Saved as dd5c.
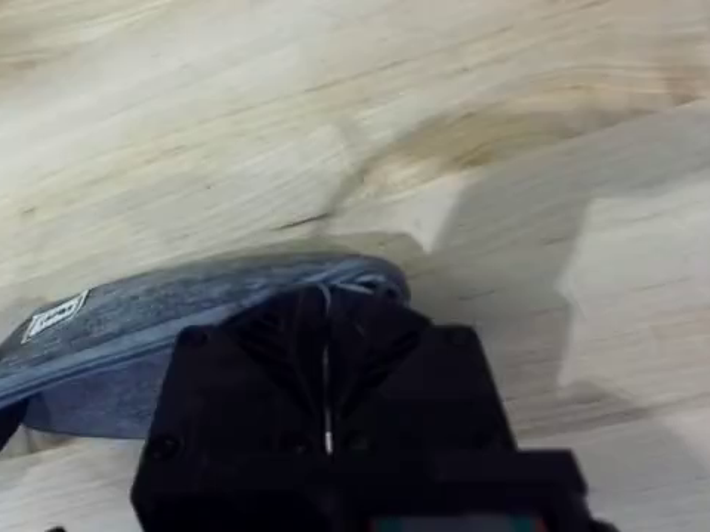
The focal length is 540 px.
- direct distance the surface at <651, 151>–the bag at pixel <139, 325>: 241 mm
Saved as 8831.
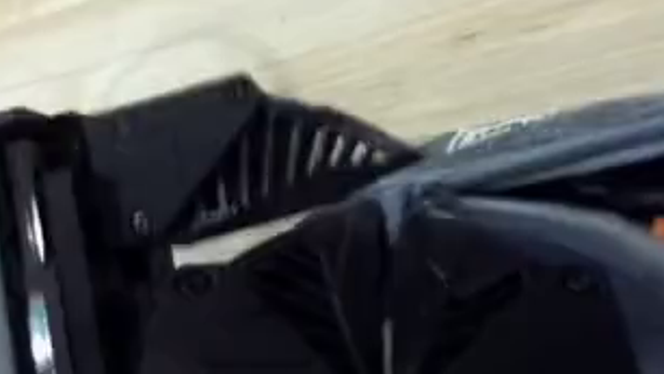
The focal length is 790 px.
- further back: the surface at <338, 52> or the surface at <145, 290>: the surface at <338, 52>
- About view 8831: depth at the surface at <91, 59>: 464 mm
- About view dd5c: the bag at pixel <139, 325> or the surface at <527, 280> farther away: the surface at <527, 280>
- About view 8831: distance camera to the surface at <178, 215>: 225 mm
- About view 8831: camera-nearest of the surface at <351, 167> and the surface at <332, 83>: the surface at <351, 167>
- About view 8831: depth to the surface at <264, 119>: 230 mm
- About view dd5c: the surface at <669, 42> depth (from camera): 252 mm
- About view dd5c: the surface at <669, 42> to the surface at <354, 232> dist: 169 mm
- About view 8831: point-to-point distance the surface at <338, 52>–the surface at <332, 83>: 15 mm
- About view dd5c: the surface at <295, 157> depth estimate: 288 mm
